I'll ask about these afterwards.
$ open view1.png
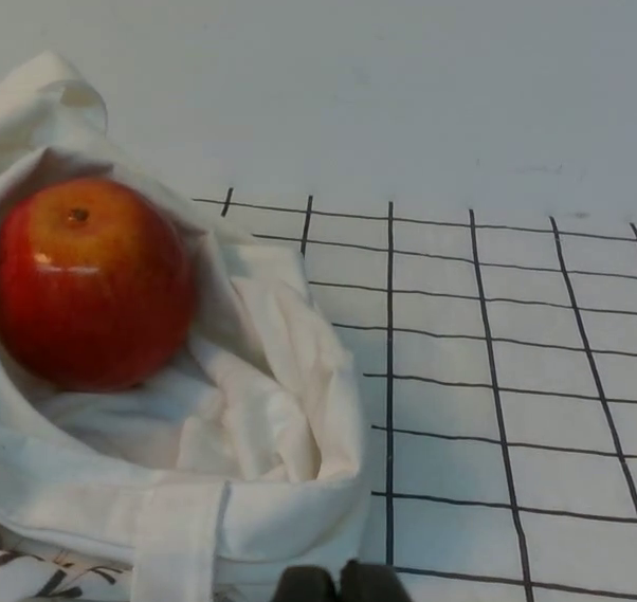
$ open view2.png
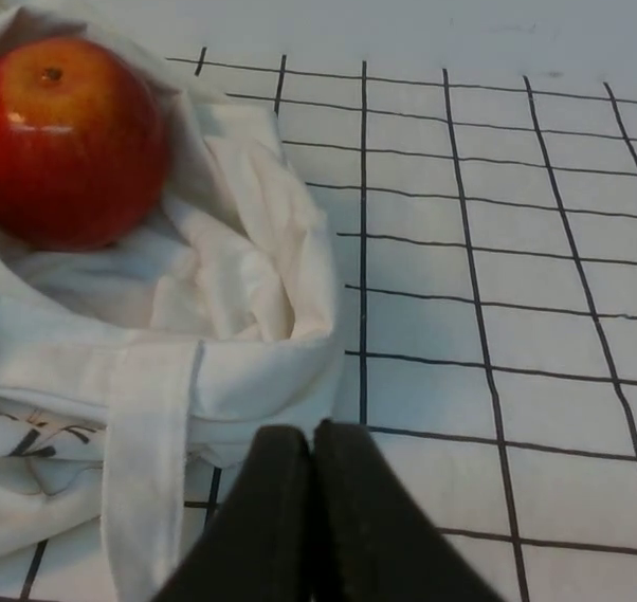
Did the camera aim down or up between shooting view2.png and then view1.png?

up

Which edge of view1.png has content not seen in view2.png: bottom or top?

top

